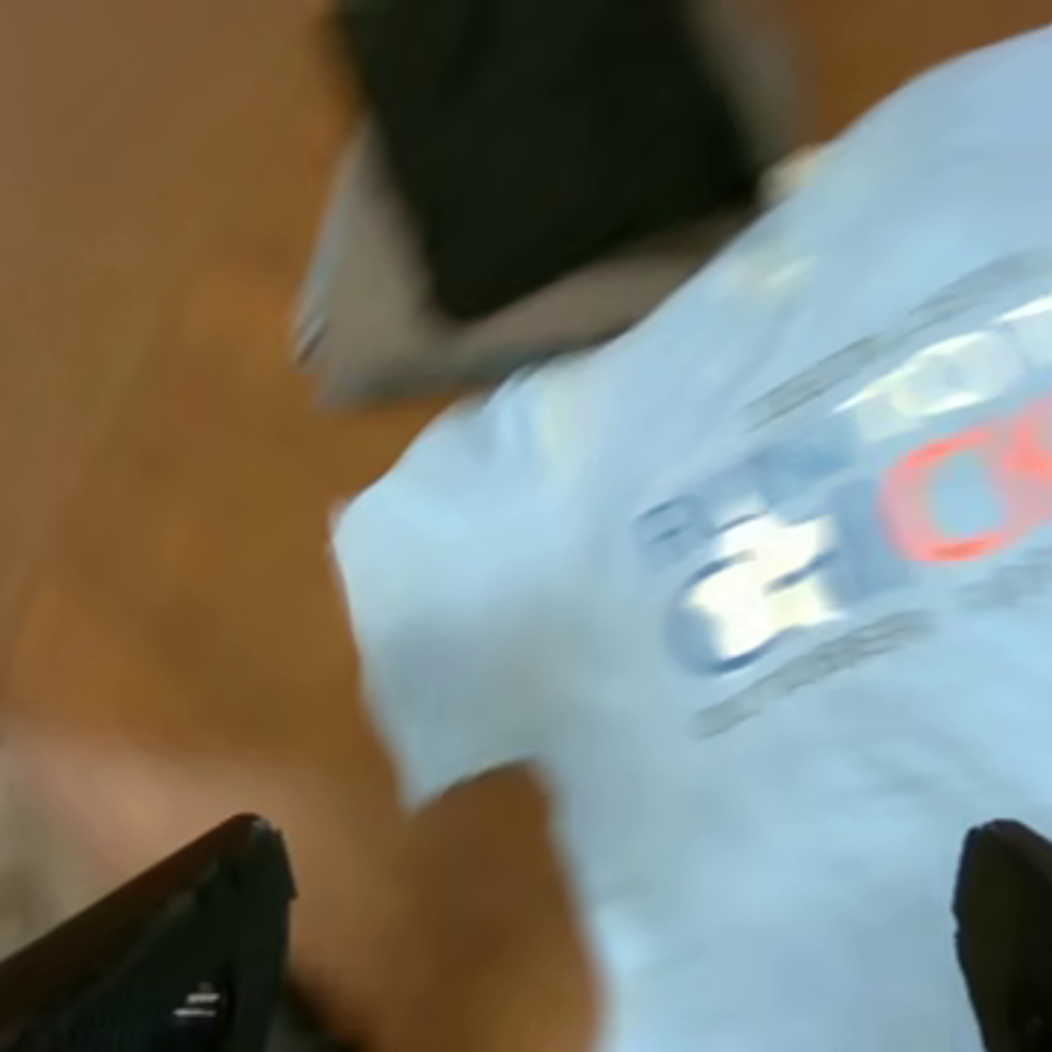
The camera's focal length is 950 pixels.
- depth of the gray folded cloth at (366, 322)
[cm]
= 56.3
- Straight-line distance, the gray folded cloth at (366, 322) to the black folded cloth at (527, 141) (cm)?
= 14.9
